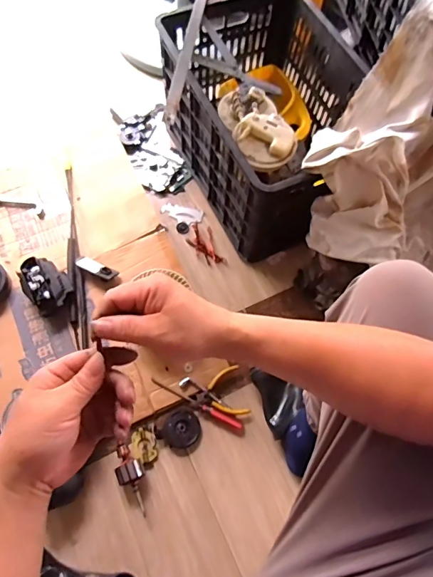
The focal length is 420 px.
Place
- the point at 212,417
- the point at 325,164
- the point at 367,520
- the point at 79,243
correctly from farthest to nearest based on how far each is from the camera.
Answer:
1. the point at 79,243
2. the point at 212,417
3. the point at 325,164
4. the point at 367,520

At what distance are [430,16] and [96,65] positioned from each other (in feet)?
2.986

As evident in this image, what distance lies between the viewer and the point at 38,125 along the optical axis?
1.156 metres

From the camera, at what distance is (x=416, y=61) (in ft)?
2.503

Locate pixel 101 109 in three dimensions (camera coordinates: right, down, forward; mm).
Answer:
(-314, -489, 1151)

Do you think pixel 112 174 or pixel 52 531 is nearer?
pixel 52 531

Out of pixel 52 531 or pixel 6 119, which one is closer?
pixel 52 531

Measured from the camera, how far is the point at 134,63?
1.241 metres

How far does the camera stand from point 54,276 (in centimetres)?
87.0

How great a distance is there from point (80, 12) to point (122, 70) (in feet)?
0.757

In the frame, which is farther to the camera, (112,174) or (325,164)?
(112,174)

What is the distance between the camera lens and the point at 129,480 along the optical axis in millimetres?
740

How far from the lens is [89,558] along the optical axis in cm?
72.0

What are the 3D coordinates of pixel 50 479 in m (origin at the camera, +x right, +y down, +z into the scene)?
(-0.133, 0.153, 0.338)

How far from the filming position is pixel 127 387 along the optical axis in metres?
0.359

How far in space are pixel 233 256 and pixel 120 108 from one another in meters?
0.532

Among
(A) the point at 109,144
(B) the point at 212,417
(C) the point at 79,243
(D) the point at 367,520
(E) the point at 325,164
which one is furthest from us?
(A) the point at 109,144

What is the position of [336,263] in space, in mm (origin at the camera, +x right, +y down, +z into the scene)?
(228, -47, 800)

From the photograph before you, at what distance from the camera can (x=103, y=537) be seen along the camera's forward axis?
2.407 feet

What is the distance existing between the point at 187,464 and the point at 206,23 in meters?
0.908

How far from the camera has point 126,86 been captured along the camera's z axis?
1.192 meters

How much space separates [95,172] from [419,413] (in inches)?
35.76

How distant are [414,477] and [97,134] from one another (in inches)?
40.16
